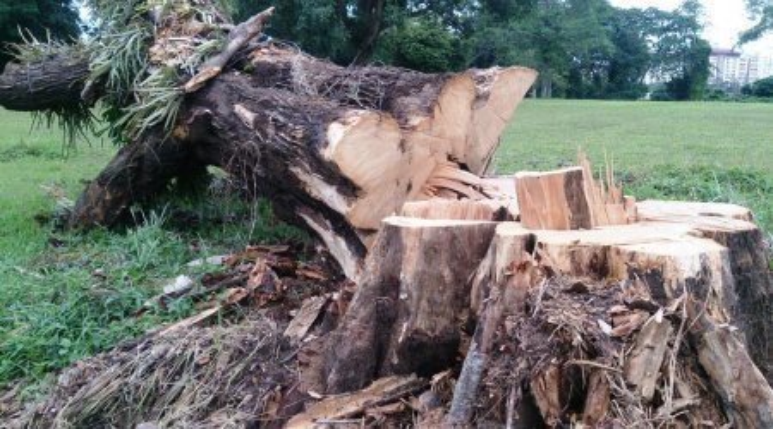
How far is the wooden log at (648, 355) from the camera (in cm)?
227.7
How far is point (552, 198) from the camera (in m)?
2.82
